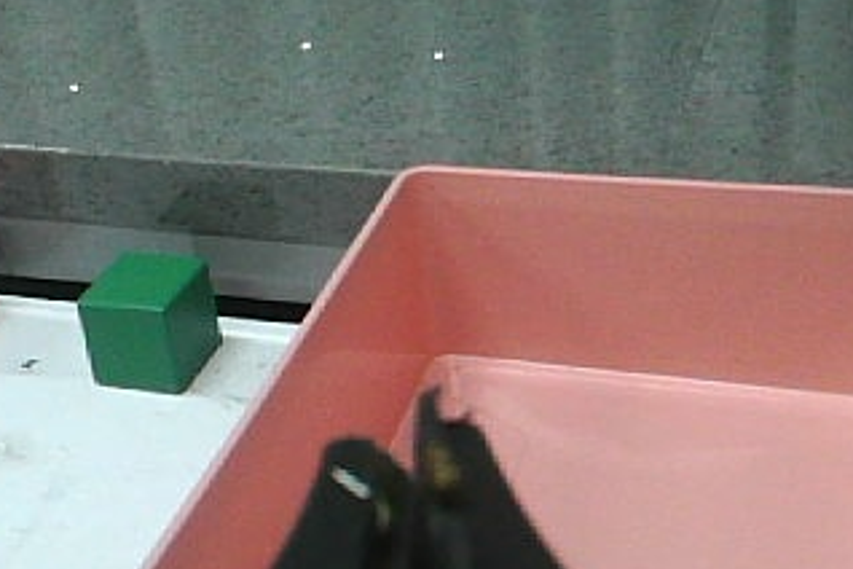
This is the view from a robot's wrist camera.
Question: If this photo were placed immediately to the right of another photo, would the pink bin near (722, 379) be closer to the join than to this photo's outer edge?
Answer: No.

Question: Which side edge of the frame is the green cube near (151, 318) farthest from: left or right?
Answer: Right.

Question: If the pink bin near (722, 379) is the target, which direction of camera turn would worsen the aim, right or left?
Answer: Left.

